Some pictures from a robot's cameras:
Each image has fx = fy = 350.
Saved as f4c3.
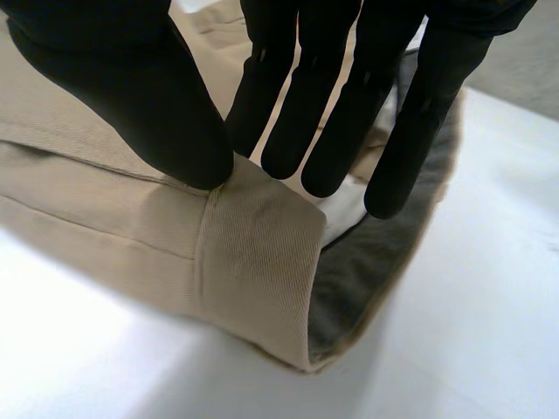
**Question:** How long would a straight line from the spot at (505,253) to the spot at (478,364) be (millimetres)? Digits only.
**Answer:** 90

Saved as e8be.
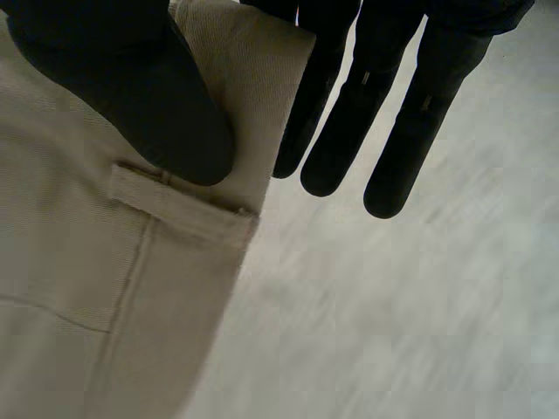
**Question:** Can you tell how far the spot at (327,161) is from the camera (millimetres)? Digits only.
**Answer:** 137

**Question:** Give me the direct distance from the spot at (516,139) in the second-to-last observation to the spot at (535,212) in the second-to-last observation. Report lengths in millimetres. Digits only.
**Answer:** 154

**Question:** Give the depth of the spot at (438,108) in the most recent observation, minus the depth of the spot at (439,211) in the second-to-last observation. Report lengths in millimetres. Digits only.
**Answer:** -122

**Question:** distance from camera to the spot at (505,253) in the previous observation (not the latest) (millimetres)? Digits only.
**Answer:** 222

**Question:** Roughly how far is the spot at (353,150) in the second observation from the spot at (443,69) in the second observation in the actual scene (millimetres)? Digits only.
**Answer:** 42

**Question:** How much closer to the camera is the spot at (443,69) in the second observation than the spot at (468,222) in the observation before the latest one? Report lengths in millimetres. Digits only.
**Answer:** 128

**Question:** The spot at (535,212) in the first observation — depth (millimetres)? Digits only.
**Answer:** 263

